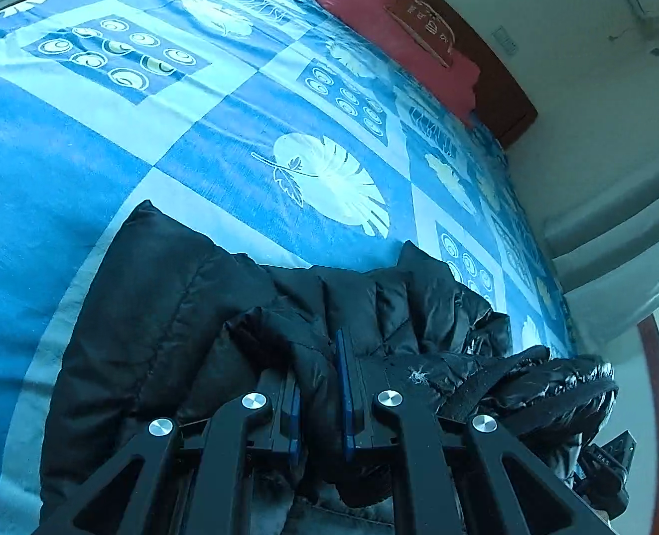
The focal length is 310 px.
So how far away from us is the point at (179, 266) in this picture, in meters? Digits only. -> 0.111
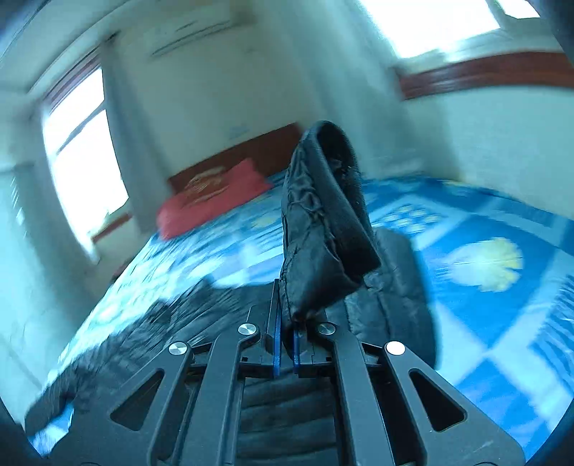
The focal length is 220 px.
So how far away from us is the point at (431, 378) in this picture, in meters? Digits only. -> 0.048
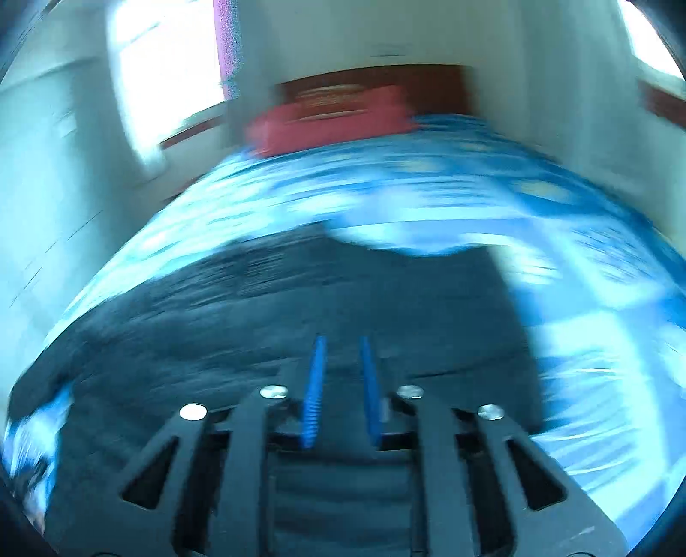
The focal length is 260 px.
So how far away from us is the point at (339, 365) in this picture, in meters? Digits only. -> 0.220
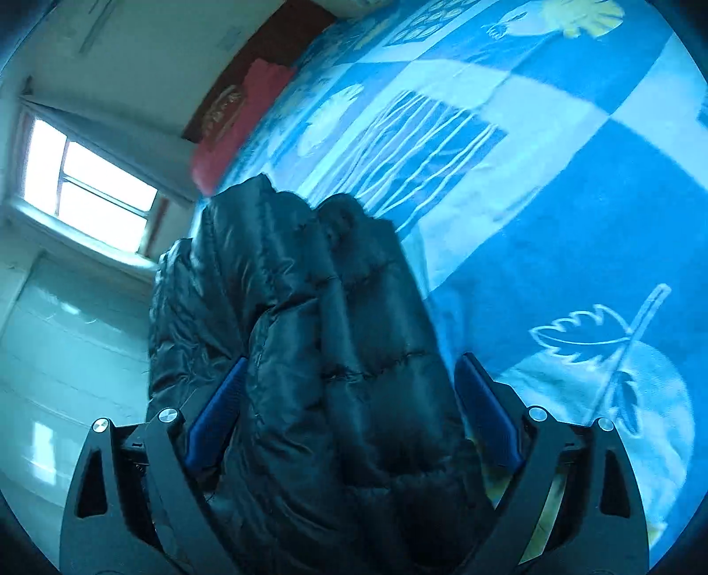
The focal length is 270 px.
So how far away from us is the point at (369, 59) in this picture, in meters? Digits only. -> 0.319
